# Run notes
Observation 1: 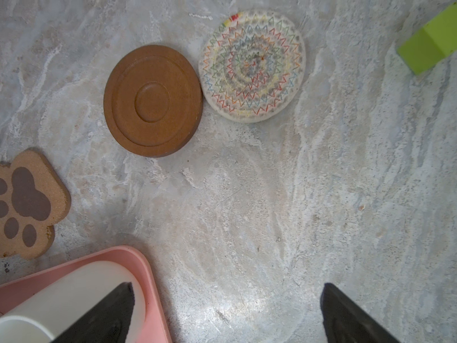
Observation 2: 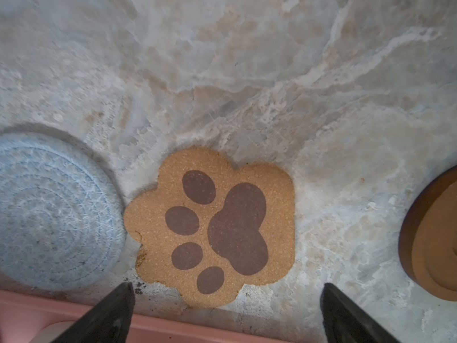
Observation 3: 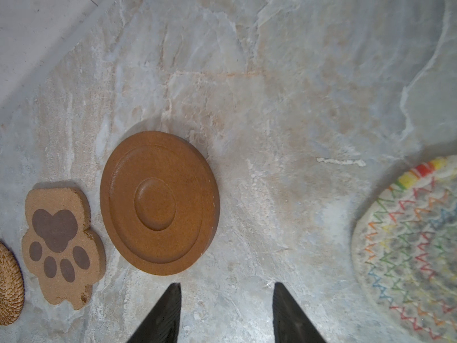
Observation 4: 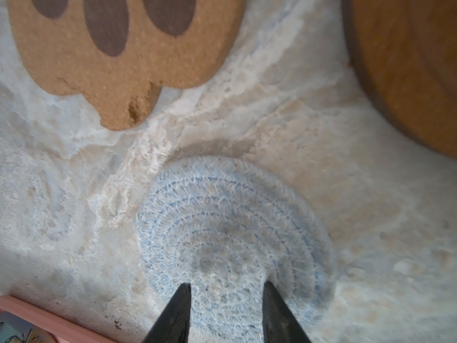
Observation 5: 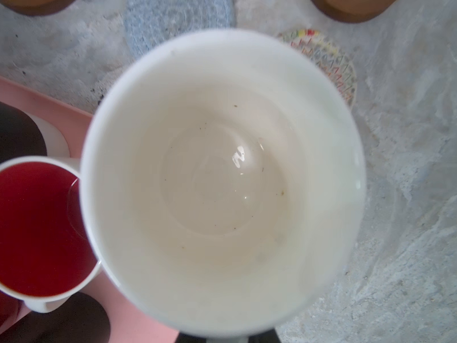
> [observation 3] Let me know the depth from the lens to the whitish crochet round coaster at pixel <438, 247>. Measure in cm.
11.1cm or so.
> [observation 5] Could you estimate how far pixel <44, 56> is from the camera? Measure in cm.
18.9cm.
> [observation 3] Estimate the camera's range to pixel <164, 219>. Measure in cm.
15.3cm or so.
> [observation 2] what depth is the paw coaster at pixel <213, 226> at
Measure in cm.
Approximately 13.4cm.
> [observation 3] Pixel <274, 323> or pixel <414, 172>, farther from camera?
Pixel <414, 172> is farther.
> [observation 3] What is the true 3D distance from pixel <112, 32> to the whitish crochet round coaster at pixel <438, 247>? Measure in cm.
approx 27.2cm
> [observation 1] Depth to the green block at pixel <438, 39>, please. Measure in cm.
The depth is 16.6cm.
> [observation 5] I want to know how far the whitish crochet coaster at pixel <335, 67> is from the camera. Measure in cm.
Somewhere near 20.4cm.
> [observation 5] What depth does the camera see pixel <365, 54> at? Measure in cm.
Roughly 20.9cm.
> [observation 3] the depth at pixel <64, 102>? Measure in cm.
I'd estimate 18.7cm.
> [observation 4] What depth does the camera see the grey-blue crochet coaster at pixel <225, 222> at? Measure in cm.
8.9cm, roughly.
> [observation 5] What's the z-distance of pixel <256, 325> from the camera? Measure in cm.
About 5.8cm.
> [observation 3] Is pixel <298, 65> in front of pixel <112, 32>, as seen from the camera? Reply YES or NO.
YES.
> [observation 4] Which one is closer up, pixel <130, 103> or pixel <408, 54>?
Pixel <408, 54> is closest.
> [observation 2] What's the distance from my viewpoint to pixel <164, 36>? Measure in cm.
Looks like 11.6cm.
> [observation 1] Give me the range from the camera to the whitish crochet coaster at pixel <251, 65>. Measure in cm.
20.7cm.
